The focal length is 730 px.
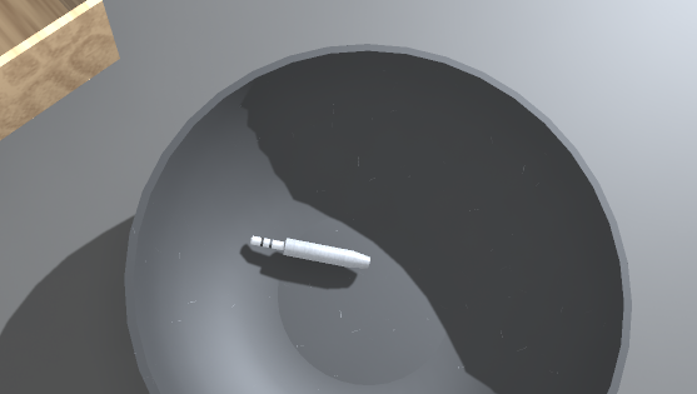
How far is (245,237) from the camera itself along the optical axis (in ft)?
0.973

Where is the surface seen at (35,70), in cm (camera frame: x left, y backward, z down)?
(12.2, -28.4, -4.9)

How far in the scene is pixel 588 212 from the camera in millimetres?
284

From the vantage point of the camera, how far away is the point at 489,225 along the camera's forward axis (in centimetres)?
31.0

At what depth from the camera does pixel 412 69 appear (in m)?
0.294

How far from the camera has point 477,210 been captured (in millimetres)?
312

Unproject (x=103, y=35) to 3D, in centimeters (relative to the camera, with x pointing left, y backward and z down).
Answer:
(10.1, -30.0, -6.6)

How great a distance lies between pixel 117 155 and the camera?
1.011 ft

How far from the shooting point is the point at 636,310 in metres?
0.318

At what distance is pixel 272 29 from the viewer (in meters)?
0.338

